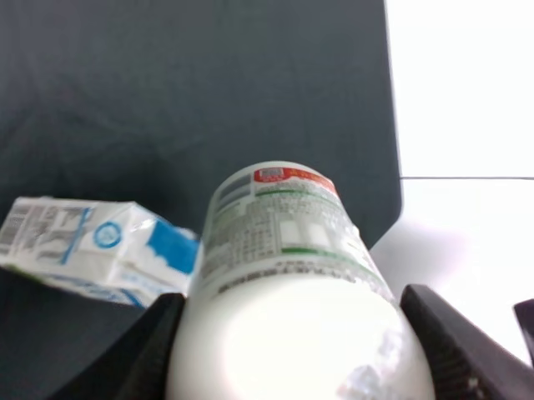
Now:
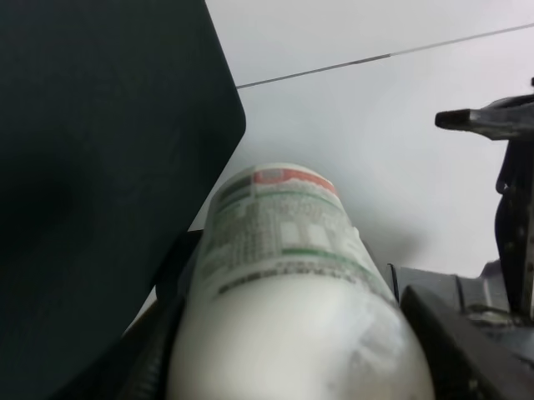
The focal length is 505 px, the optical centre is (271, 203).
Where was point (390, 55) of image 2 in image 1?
out of view
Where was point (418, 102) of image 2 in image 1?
out of view
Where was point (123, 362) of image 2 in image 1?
on the gripper
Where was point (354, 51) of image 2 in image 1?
[517, 166]
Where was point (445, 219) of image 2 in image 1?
out of view
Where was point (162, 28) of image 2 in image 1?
[352, 120]
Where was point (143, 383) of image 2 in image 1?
on the gripper
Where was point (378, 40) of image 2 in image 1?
out of view
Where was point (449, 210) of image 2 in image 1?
out of view
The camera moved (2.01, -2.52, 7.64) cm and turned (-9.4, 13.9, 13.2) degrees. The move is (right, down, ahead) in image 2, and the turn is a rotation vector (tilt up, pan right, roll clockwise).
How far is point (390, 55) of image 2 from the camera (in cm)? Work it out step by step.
Same point in image 1: out of view, so can't triangulate
Estimated depth ≈ 51.5 cm
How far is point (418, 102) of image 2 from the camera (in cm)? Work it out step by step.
Same point in image 1: out of view, so can't triangulate
Estimated depth ≈ 53.9 cm
